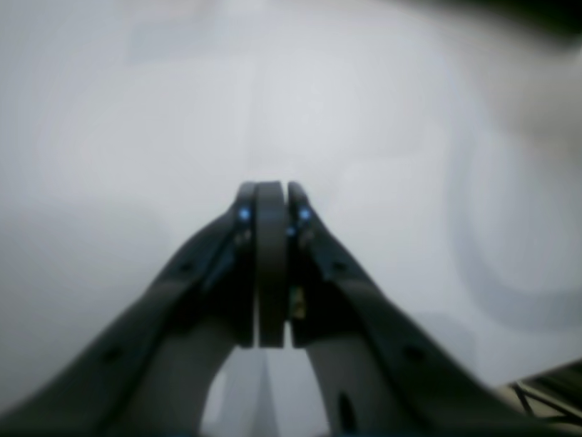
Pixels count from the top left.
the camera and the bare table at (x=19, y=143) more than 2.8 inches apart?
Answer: yes
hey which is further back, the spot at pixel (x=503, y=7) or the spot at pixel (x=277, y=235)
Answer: the spot at pixel (x=503, y=7)
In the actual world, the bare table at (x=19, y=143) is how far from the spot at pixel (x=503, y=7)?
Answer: around 8.5 inches
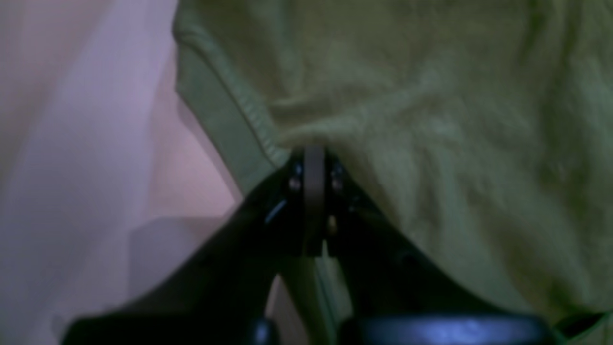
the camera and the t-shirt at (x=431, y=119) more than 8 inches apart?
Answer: no
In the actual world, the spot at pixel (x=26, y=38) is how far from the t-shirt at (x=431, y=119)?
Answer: around 8.1 inches
